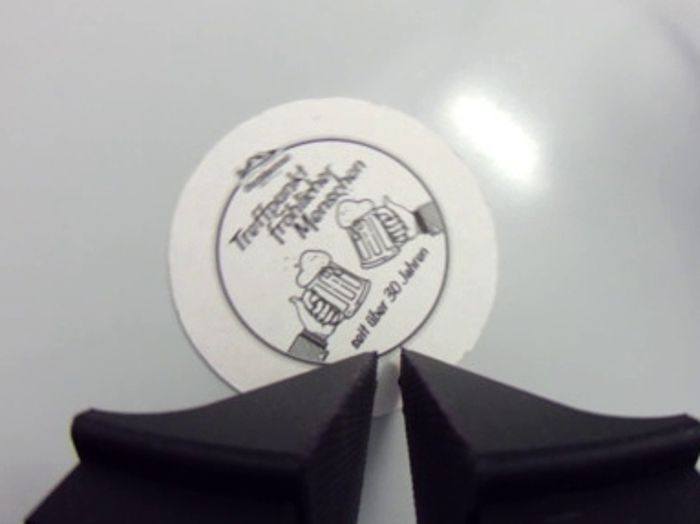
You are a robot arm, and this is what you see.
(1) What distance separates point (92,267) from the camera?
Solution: It's 11.5 centimeters away.
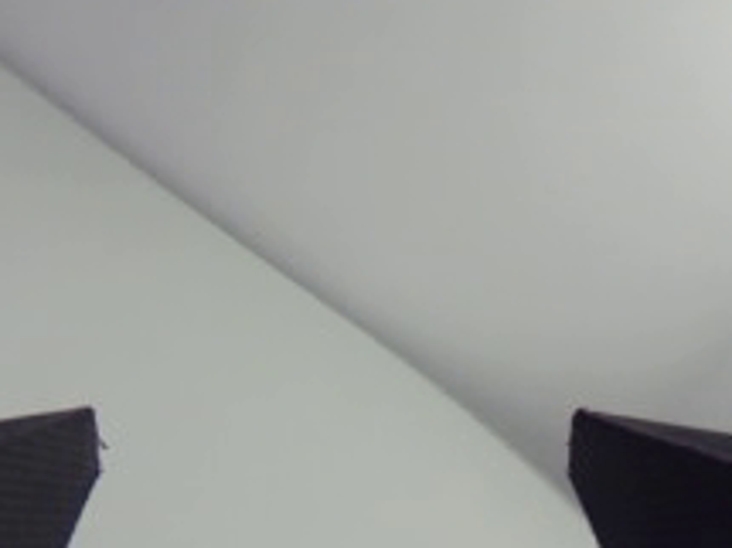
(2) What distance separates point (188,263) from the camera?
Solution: It's 66.4 centimeters away.
